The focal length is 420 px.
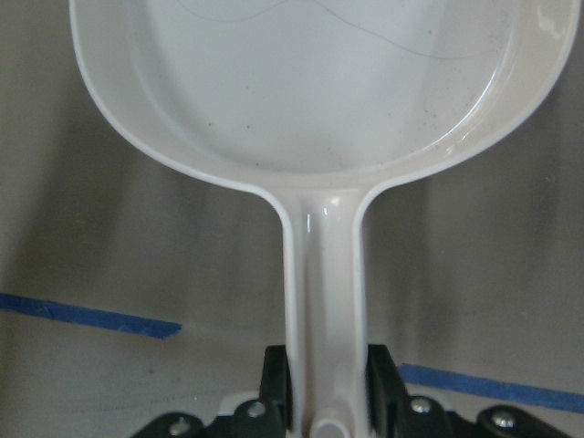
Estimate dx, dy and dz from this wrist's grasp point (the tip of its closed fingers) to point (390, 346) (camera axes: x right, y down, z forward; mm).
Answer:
(43, 15, 81)

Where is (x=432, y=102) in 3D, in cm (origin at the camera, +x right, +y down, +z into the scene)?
(7.4, -6.2, 22.5)

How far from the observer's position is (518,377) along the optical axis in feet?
0.77

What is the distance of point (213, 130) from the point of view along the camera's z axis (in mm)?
232

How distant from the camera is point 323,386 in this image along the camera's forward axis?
15.3 cm

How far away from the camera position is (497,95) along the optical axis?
8.09 inches

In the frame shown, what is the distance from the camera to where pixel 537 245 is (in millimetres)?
238

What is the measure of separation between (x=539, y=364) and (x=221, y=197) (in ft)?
0.67

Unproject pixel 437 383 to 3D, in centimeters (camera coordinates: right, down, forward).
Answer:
(8.0, 9.2, 23.7)

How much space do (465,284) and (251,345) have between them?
127 millimetres

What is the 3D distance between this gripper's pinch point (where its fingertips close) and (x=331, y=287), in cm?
3.2

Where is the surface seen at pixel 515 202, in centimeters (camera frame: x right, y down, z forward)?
(12.5, -1.0, 24.0)

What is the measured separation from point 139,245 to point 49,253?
5.7 centimetres

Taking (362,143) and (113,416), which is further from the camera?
(113,416)

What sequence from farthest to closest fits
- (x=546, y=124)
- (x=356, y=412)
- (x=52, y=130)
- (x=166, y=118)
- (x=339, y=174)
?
1. (x=52, y=130)
2. (x=546, y=124)
3. (x=166, y=118)
4. (x=339, y=174)
5. (x=356, y=412)

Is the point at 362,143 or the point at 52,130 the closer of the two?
the point at 362,143

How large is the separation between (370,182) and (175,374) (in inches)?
6.49

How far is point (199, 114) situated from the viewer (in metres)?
0.23

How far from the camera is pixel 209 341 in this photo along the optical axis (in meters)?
0.25

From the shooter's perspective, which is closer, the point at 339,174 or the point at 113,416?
the point at 339,174

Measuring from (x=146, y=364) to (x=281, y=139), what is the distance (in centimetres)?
15.4

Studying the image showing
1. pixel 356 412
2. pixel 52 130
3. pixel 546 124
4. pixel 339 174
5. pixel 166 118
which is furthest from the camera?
pixel 52 130

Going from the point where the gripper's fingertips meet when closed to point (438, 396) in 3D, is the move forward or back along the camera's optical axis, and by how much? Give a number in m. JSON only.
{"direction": "forward", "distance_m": 0.063}

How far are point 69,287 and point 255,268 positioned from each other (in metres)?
0.11

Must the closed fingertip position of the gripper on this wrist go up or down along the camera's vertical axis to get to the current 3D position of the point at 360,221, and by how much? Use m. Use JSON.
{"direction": "up", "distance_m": 0.057}

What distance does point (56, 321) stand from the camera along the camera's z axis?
10.13 inches

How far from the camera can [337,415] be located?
0.15m
